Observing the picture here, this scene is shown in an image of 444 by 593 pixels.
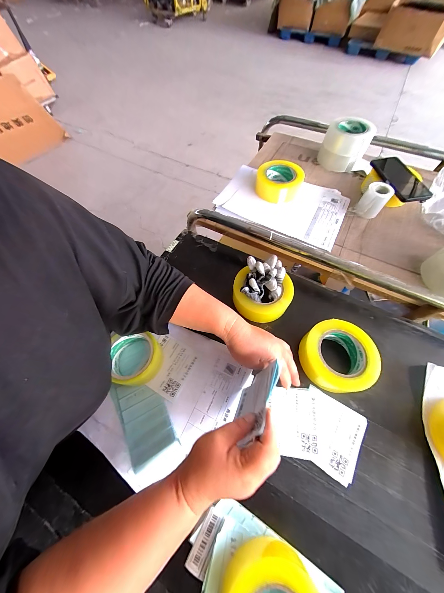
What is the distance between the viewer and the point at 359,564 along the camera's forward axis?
281 millimetres

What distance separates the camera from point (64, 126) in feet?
6.371

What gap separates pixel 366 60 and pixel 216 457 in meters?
2.695

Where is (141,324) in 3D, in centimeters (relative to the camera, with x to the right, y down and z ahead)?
(-15.3, 5.4, 39.1)

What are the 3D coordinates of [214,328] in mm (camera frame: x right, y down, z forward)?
(-13, 54, 346)

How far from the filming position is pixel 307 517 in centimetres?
30.4

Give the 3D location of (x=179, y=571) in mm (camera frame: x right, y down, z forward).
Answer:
(-58, 376, 280)

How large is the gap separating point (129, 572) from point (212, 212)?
559 mm

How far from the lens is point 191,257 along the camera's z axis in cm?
55.5

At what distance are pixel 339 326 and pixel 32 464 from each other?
0.480 metres

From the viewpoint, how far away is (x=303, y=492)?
1.034 ft

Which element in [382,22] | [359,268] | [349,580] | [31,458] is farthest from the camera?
[382,22]

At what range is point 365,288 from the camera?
1.586 feet

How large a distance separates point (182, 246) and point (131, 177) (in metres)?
1.699

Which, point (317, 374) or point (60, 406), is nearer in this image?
point (60, 406)

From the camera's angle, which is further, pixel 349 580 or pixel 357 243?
pixel 357 243

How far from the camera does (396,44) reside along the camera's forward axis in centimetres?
148.7

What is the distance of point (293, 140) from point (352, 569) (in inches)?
38.94

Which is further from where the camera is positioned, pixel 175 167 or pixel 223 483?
pixel 175 167

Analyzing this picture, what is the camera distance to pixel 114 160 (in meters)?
1.850

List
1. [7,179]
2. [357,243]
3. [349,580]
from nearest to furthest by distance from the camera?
[7,179] < [349,580] < [357,243]

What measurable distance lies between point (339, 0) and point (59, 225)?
7.452 ft

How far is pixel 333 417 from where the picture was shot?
0.360m
